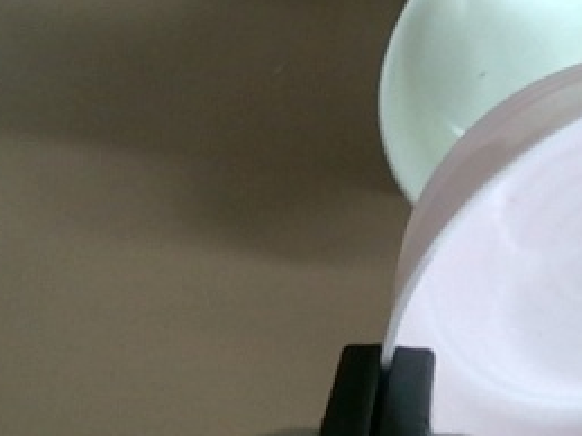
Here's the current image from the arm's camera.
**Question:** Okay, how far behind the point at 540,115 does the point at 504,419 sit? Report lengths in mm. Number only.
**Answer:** 46

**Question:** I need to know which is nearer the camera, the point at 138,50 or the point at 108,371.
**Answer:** point at 138,50

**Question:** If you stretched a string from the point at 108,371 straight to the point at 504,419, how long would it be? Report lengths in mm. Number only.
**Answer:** 172

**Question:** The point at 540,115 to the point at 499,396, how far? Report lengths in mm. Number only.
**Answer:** 74

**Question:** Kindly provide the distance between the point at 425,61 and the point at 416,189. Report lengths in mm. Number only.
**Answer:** 39

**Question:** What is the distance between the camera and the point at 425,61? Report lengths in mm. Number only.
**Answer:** 258

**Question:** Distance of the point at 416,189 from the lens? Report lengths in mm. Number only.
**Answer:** 256

